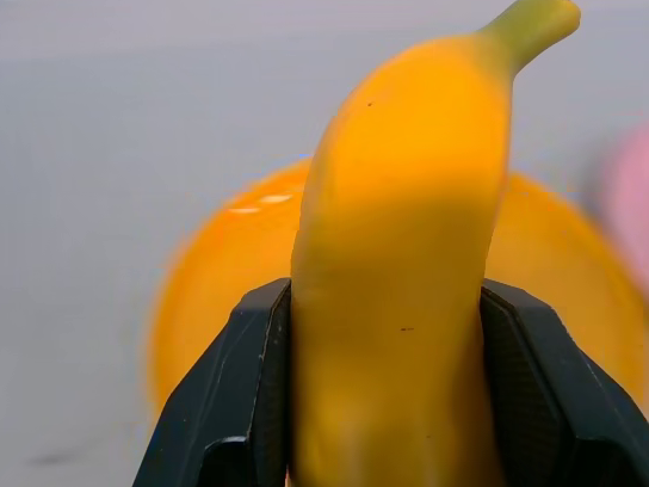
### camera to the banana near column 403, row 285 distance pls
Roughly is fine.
8 centimeters.

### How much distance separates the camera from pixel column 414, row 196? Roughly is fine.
8 centimeters.

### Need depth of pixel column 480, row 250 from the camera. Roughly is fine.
8 centimeters.

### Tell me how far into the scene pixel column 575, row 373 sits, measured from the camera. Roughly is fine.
6 centimeters.

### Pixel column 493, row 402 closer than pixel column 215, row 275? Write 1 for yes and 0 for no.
1

